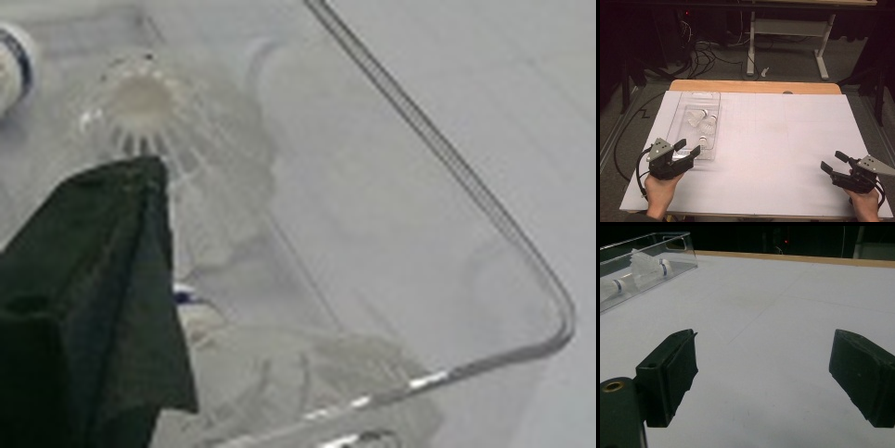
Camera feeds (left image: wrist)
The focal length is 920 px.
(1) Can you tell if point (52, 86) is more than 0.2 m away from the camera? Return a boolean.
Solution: True
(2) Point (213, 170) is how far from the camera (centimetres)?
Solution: 26.8 cm.
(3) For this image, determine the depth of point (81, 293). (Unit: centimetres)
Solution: 8.3 cm.
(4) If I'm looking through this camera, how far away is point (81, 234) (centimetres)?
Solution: 9.3 cm.
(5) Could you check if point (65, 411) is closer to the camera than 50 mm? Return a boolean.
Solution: False
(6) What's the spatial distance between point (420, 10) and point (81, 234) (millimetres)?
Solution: 320 mm.
